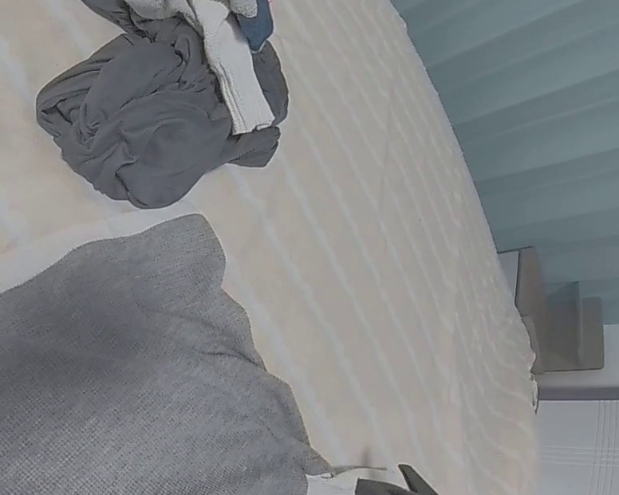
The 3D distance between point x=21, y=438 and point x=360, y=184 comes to 0.555 metres.
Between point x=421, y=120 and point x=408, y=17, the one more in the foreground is point x=421, y=120.
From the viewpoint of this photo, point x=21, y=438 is 0.210 metres away.
